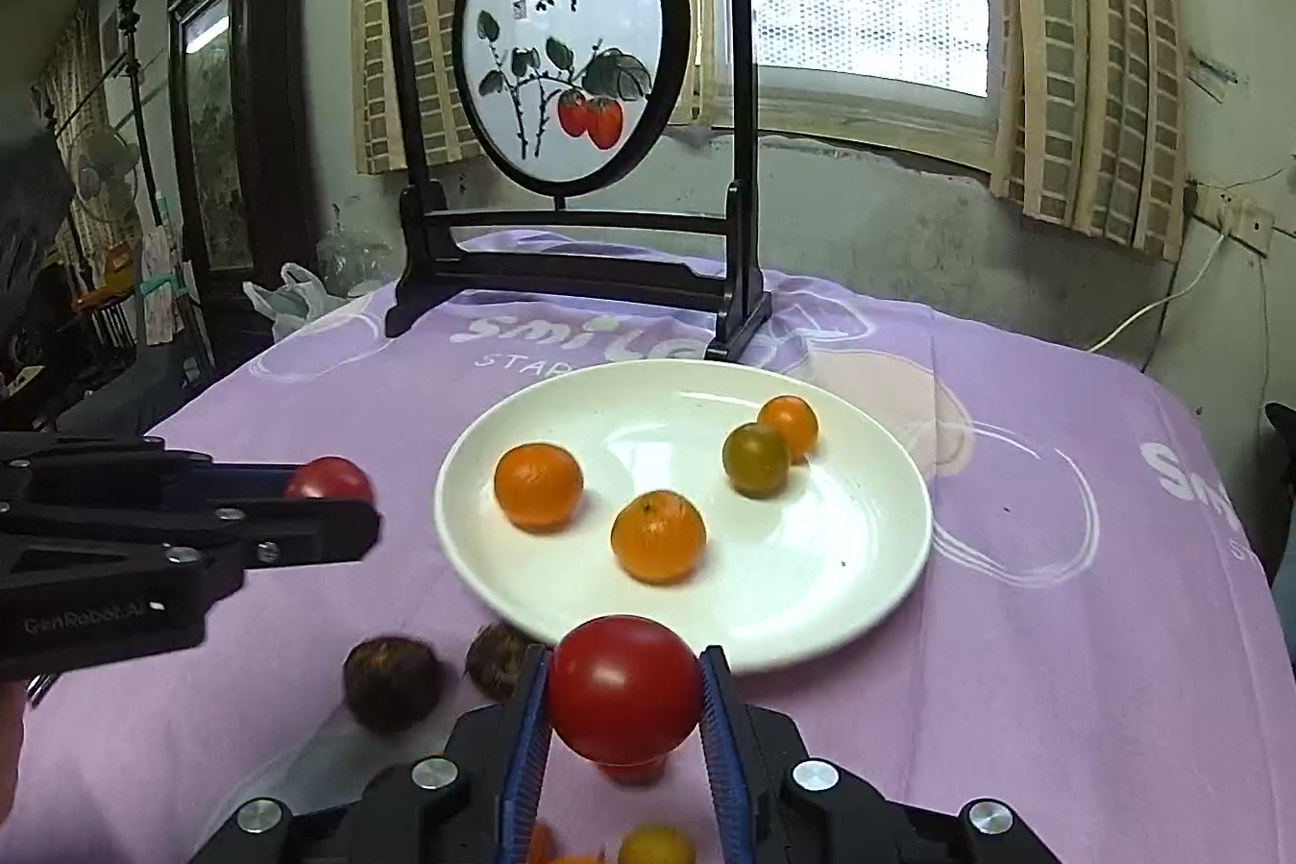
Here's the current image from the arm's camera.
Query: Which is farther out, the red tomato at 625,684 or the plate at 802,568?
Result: The plate
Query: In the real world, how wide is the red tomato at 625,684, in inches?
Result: About 1.1 in
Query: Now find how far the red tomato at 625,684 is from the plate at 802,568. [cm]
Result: About 20.2 cm
